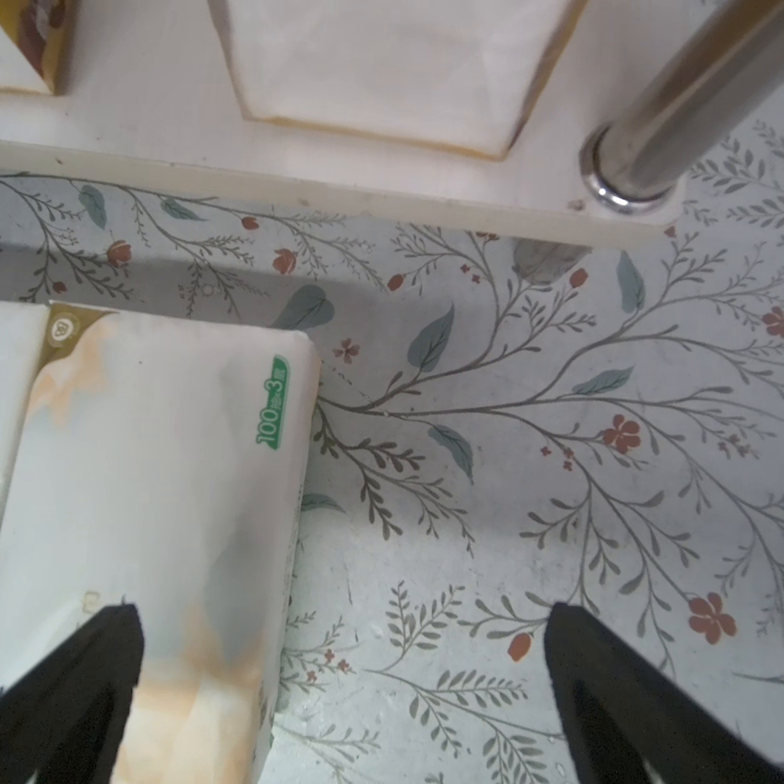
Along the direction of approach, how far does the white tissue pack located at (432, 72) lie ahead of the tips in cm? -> 7.3
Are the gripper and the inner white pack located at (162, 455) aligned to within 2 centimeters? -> no
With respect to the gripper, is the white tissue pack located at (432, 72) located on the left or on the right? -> right
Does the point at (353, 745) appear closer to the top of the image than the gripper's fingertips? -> no
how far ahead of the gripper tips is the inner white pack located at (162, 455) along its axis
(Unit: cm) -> 4.8
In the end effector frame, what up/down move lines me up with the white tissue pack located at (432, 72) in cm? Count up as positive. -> 10.5
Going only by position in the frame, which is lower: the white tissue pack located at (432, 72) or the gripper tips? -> the gripper tips
